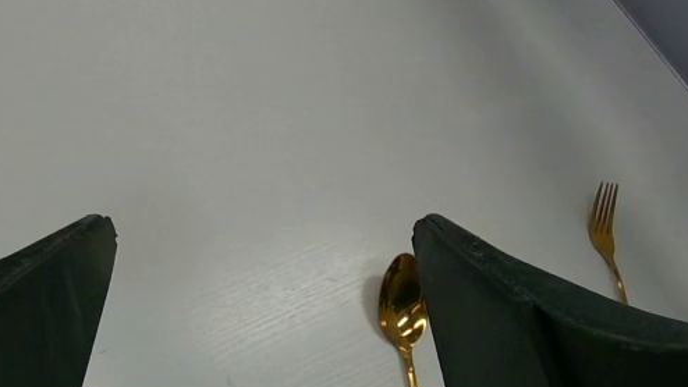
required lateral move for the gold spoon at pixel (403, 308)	right
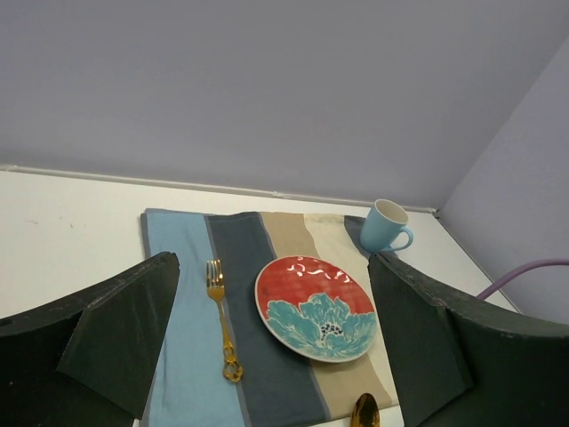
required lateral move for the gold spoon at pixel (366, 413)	right
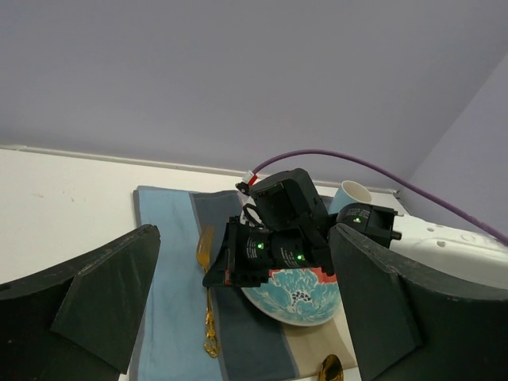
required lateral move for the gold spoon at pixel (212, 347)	left
